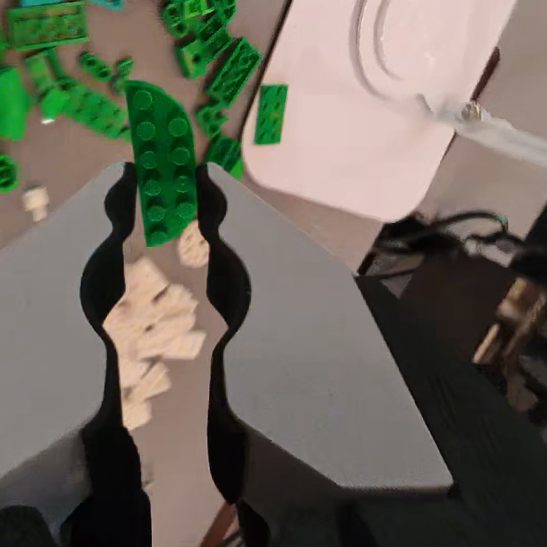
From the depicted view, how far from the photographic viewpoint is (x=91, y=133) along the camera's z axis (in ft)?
0.793

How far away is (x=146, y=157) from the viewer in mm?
139

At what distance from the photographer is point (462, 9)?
347mm

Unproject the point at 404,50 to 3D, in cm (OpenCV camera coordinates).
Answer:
(6.9, -12.8, 32.8)

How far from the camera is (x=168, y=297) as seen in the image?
303 mm

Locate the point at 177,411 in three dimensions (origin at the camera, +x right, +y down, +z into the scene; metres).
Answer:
(-0.065, 0.085, 0.355)

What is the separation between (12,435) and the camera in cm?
6.7

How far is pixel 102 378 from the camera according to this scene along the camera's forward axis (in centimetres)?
7.6

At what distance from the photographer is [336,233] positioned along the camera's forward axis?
1.237ft

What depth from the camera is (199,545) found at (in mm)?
430

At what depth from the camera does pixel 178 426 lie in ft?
1.191
